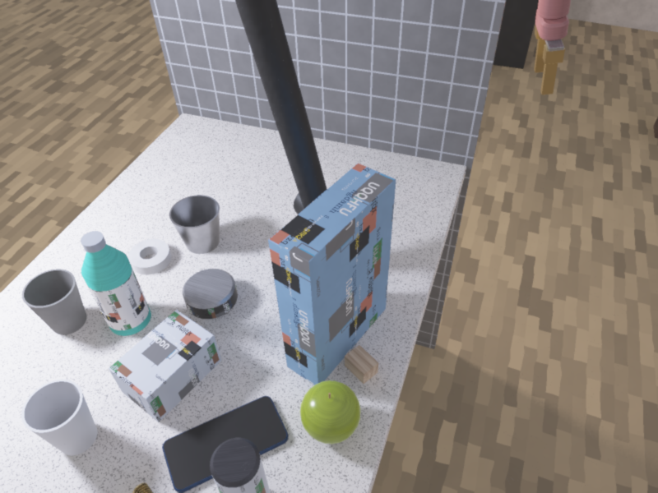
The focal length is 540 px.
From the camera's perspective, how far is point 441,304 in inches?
57.21

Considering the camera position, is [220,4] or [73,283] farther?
[220,4]

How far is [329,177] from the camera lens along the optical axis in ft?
3.64

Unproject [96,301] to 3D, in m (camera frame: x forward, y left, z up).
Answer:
(0.790, 0.342, -0.080)

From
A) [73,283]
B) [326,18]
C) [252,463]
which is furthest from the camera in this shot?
[326,18]

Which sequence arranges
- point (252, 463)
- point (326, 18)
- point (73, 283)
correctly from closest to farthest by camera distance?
point (252, 463) → point (73, 283) → point (326, 18)

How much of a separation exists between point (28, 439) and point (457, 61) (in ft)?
2.99

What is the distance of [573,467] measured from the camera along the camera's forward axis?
134.9 centimetres

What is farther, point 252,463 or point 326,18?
point 326,18

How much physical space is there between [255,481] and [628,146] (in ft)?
7.54

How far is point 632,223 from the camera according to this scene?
1959mm

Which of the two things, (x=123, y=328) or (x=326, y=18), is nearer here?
(x=123, y=328)

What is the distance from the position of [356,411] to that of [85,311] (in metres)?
0.47

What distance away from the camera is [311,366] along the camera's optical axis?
740 millimetres

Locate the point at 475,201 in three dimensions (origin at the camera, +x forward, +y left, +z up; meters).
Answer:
(2.067, -0.565, 0.173)

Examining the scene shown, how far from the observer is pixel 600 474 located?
1.33 meters

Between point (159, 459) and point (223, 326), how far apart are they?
0.718 ft

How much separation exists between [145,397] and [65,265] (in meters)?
0.38

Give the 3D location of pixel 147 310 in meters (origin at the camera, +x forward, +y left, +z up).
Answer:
(0.851, 0.287, -0.101)

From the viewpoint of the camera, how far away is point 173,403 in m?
0.75

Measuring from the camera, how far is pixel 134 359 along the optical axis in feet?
2.41

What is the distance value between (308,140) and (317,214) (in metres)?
0.14

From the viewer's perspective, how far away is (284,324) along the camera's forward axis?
2.336 feet
